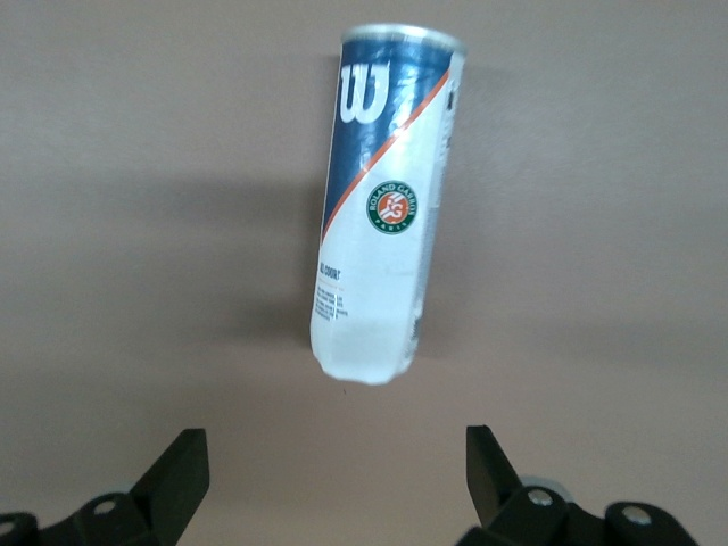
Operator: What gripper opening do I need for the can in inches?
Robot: 2.8
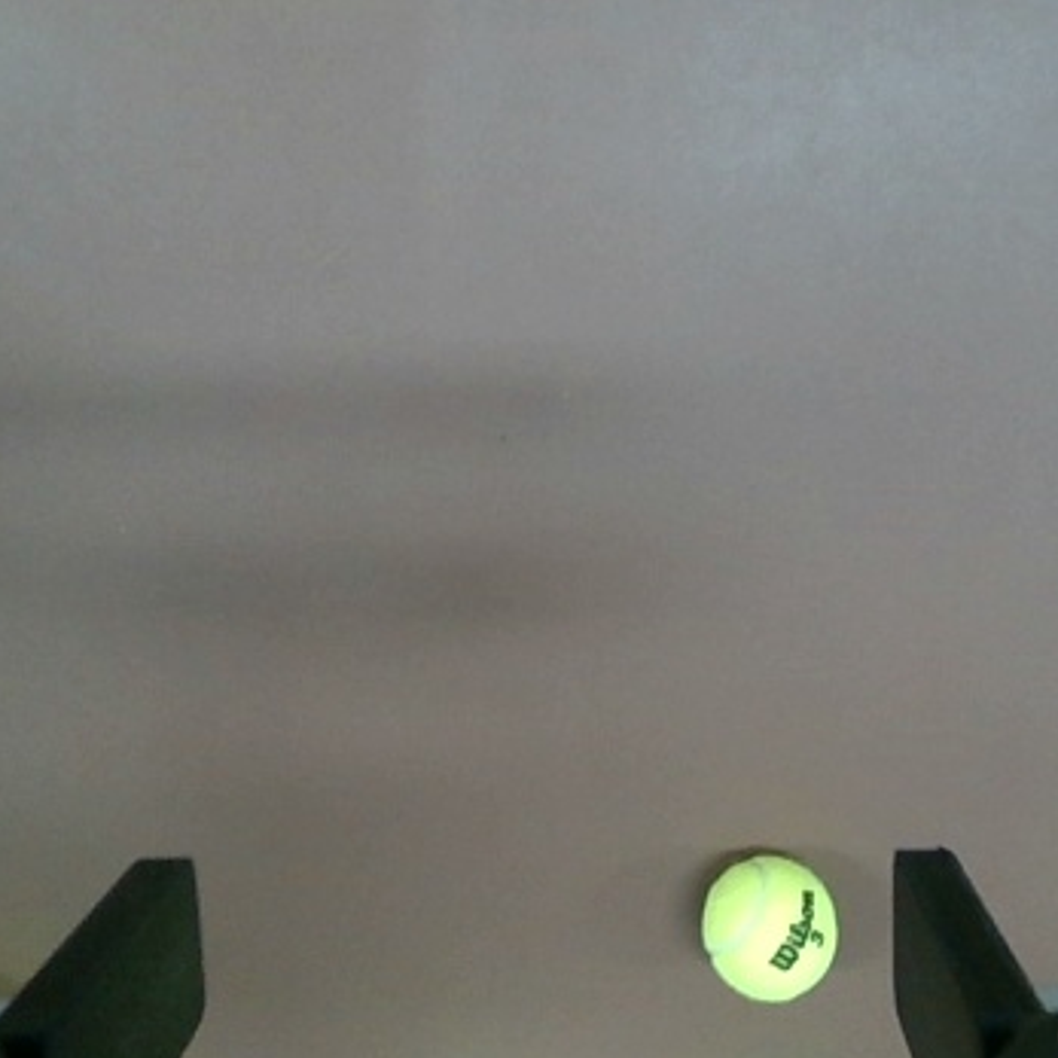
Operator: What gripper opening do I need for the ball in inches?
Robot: 2.7
